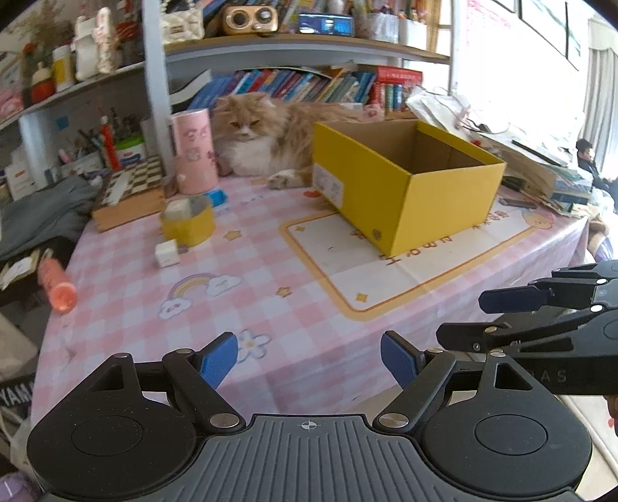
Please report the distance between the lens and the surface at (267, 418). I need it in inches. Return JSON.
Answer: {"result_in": 2.4}
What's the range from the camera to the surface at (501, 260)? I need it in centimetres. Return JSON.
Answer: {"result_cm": 35.6}
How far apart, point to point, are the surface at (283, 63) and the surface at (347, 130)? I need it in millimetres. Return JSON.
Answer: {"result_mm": 567}
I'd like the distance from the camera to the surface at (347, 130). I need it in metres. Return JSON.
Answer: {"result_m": 0.444}
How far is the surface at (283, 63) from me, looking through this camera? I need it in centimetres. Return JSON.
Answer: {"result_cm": 77.3}
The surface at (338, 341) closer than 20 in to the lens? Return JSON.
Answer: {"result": true}
